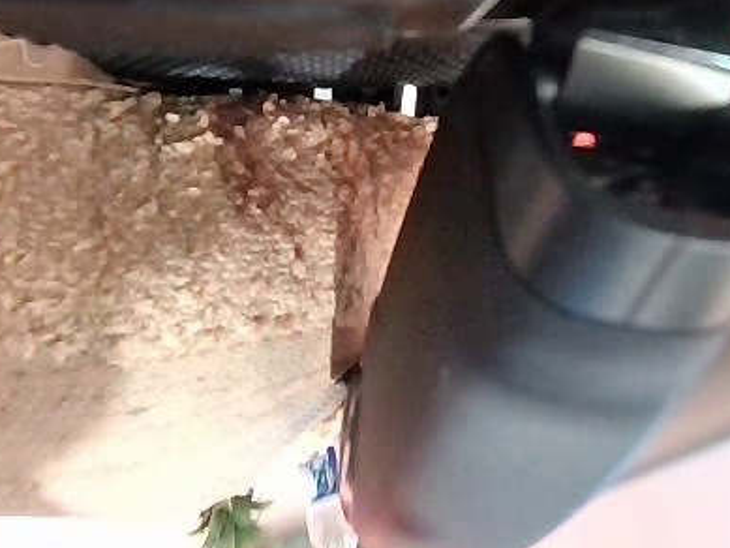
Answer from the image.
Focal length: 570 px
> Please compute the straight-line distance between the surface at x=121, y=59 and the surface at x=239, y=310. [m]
Close to 0.037 m.
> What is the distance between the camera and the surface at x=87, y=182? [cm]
7.7 cm, roughly.
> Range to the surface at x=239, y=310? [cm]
8.1 cm.
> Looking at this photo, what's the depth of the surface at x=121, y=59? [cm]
6.9 cm, roughly.
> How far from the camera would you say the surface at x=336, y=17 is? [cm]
6.0 cm.
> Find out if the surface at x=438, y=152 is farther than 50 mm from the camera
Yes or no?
Yes.
